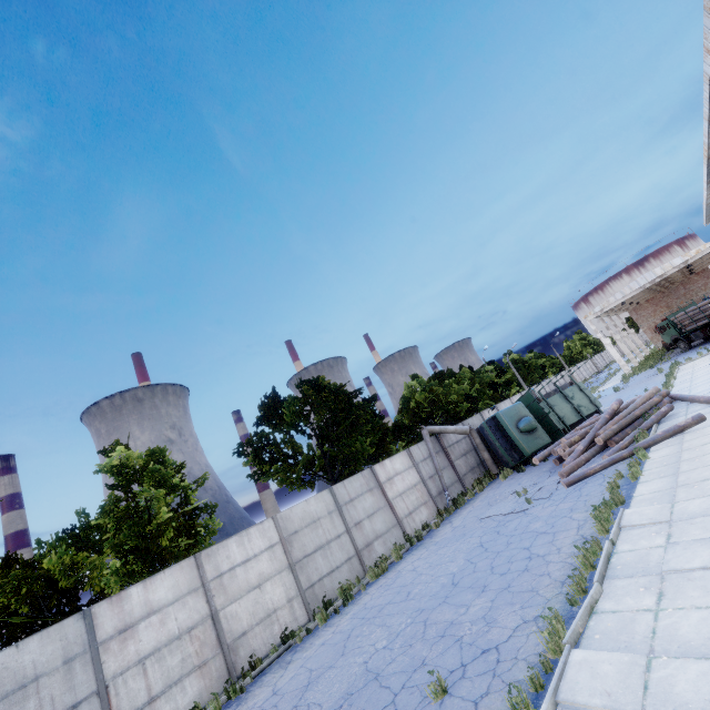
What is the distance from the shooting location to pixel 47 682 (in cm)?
847

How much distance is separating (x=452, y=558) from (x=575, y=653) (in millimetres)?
6927

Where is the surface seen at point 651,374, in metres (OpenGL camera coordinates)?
(27.27, -1.78, -32.62)

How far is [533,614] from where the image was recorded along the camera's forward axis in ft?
22.2

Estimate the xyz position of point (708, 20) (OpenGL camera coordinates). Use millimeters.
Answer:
(6396, 6054, -6426)

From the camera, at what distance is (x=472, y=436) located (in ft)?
71.5

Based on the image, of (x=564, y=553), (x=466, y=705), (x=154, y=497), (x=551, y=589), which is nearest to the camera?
(x=466, y=705)

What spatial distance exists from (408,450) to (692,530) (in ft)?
44.5

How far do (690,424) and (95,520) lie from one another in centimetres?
2129

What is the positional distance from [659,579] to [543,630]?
213cm

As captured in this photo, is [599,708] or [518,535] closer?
[599,708]

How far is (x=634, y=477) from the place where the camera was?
417 inches

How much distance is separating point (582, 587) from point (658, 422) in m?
12.3

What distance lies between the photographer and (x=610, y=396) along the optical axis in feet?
104

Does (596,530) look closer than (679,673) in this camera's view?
No

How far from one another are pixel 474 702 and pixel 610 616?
2571 millimetres

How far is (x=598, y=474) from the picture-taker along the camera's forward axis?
41.9 feet

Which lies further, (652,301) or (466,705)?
(652,301)

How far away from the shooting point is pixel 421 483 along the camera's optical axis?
1908cm

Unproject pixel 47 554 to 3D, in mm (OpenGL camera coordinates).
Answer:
(-12357, -7993, -14250)

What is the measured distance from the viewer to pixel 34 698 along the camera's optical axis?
825cm

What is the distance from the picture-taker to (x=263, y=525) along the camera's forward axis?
1320 centimetres

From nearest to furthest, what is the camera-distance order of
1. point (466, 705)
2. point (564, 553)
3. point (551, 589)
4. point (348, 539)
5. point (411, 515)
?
point (466, 705)
point (551, 589)
point (564, 553)
point (348, 539)
point (411, 515)
